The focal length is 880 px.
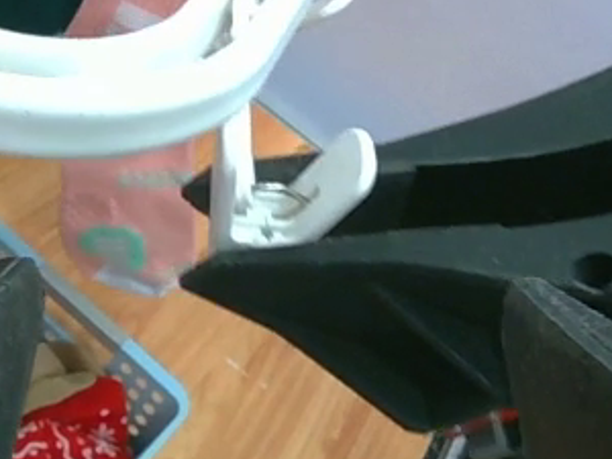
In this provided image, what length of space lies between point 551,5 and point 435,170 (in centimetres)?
70.2

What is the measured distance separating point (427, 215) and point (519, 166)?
0.022 m

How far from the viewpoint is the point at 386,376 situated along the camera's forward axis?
0.204 metres

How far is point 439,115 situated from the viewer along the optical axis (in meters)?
0.945

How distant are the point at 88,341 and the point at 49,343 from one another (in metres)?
0.030

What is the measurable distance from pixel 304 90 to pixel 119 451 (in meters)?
0.538

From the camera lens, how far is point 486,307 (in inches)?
7.06

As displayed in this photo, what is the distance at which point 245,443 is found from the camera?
0.698m

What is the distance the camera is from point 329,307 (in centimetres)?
18.2

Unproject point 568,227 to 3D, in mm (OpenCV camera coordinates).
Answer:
(52, -1, 178)

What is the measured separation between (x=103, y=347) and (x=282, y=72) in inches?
18.91

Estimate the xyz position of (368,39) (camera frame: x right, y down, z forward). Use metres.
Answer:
(0.065, -0.203, 0.933)

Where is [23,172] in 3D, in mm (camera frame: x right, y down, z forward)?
(-245, -50, 752)

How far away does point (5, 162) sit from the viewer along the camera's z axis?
2.452ft

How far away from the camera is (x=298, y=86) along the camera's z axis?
1.002m

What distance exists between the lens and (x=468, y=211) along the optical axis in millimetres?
197

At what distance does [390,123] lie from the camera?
97.7 centimetres
